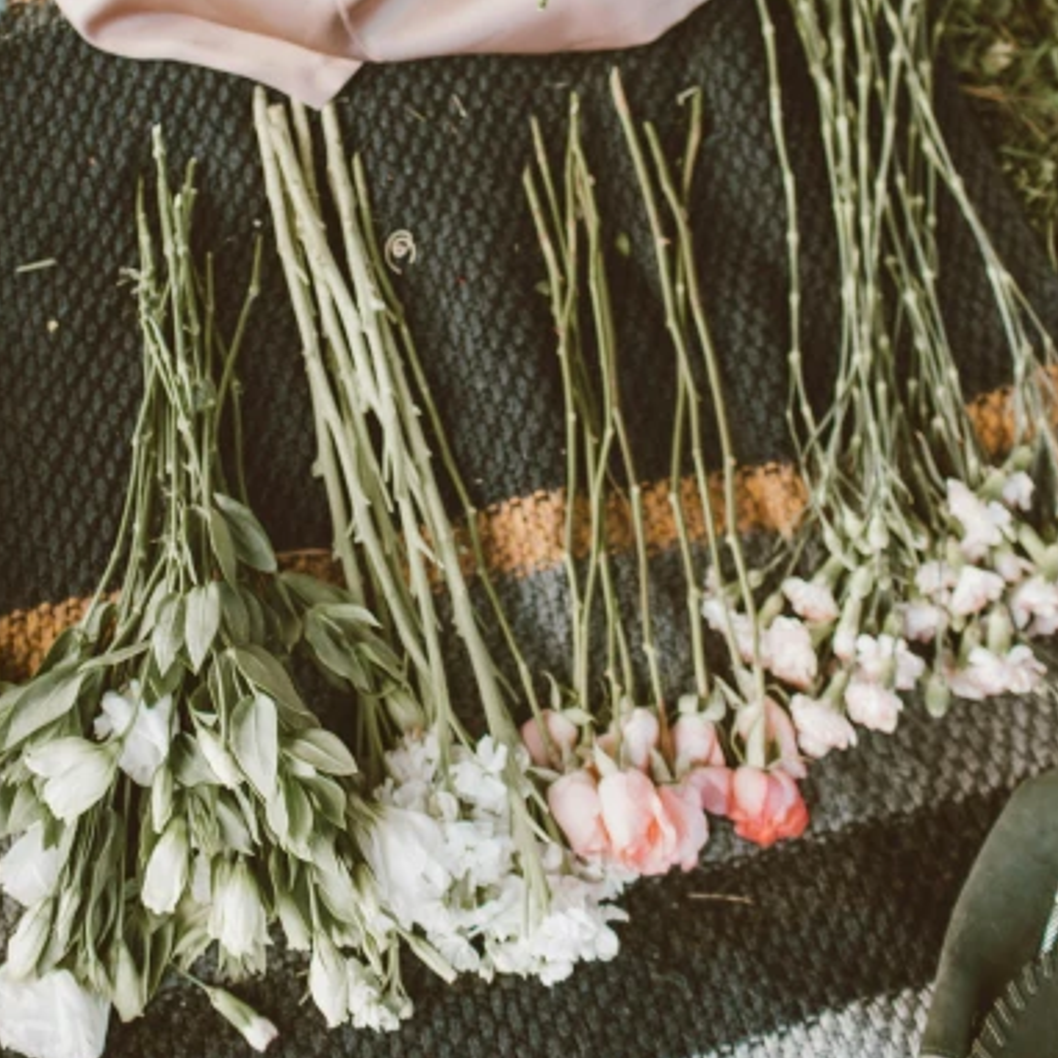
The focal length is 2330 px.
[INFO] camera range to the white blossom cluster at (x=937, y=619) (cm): 132
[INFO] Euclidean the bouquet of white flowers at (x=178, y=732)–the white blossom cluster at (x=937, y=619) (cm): 43
